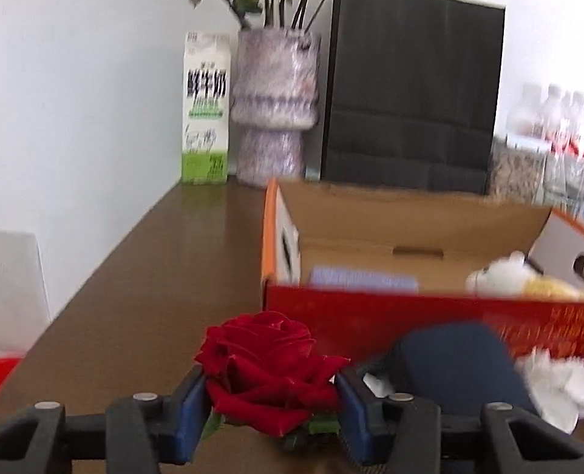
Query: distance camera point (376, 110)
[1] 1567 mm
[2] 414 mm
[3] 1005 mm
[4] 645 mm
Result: [4] 645 mm
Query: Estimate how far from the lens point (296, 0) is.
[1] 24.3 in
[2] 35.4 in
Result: [1] 24.3 in
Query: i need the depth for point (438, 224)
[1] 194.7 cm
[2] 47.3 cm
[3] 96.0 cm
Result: [2] 47.3 cm
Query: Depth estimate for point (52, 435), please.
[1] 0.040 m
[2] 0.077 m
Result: [2] 0.077 m
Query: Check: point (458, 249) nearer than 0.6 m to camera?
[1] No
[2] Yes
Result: [2] Yes
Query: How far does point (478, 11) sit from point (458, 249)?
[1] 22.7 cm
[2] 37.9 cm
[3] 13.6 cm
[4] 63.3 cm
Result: [2] 37.9 cm
